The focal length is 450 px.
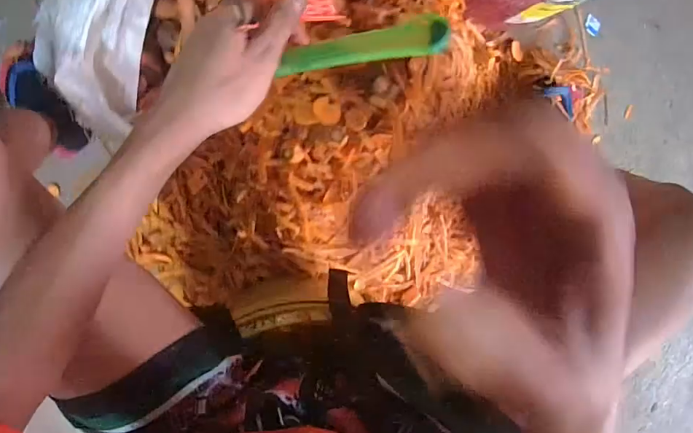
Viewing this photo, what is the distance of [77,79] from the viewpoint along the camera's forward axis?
439mm

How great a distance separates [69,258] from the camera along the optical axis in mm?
232

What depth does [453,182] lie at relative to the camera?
11.5 cm

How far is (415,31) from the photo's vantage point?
295mm

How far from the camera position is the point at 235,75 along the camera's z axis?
281 millimetres

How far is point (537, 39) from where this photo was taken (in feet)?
2.548

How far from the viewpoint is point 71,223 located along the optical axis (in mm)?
240

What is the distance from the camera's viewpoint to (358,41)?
30.1cm

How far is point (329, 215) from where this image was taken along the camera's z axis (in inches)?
24.03
